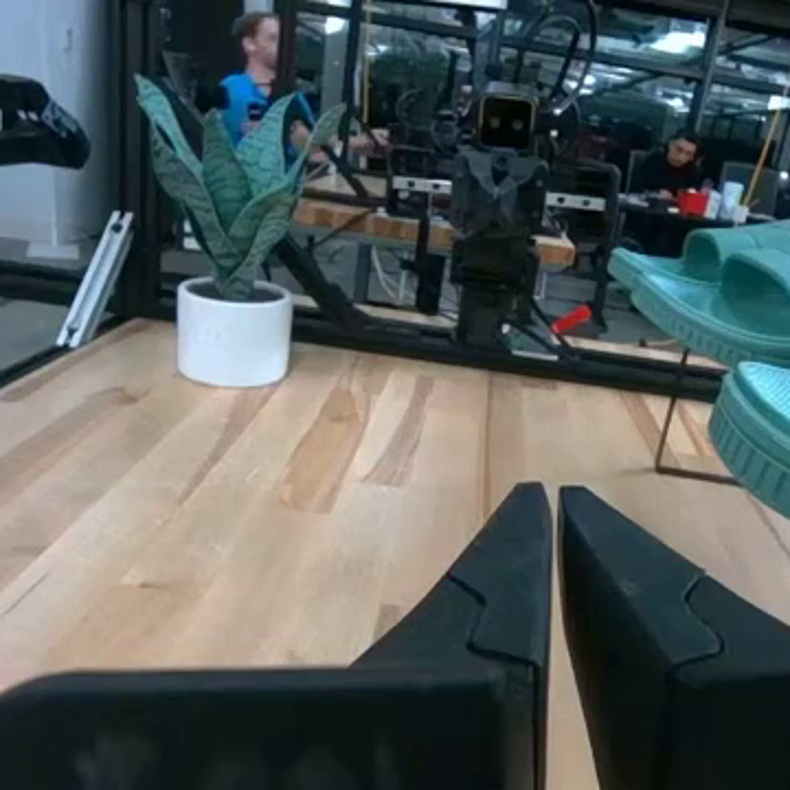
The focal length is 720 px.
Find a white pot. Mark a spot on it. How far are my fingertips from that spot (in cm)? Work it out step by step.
Where the fingertips would meet: pixel (570, 510), depth: about 10.9 cm
White pot: pixel (233, 332), depth: about 59.7 cm
Forward = object depth - fingertip depth = 59.7 - 10.9 = 48.8 cm
Right of the fingertips: about -23.4 cm
Down from the fingertips: about -6.5 cm
Straight-line distance = sqrt(forward^2 + right^2 + down^2) = sqrt(48.8^2 + (-23.4)^2 + (-6.5)^2) = 54.5 cm
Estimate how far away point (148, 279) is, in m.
0.73
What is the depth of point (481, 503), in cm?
49.3
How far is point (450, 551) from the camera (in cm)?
43.5
